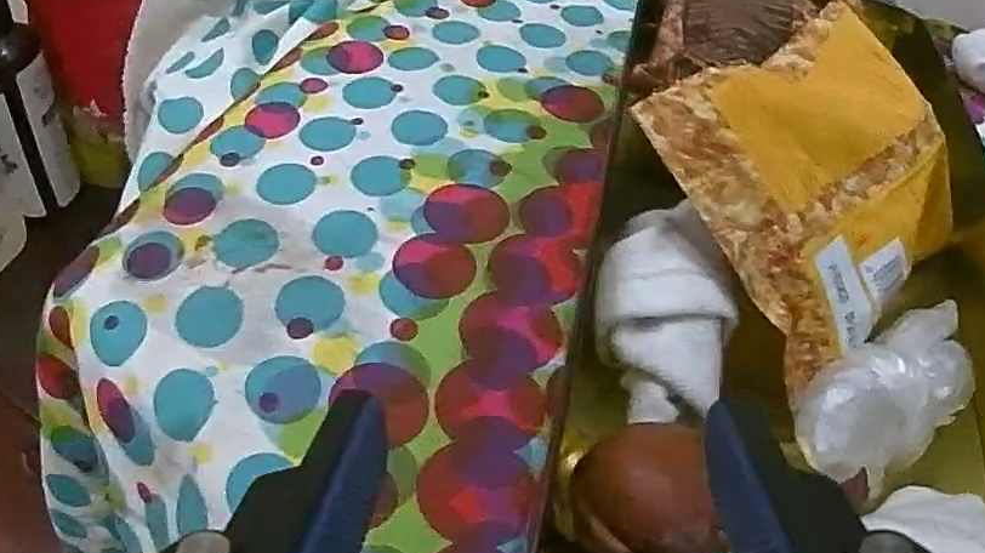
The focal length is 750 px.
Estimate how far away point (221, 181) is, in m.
0.280
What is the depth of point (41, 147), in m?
0.404
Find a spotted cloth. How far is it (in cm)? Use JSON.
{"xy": [314, 220], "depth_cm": 27.2}
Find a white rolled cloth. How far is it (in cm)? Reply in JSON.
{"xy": [666, 290], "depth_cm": 21.0}
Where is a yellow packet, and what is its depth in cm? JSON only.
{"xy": [848, 144], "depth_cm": 22.5}
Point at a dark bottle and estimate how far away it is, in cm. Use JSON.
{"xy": [10, 97], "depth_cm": 36.7}
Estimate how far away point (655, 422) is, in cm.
18.3
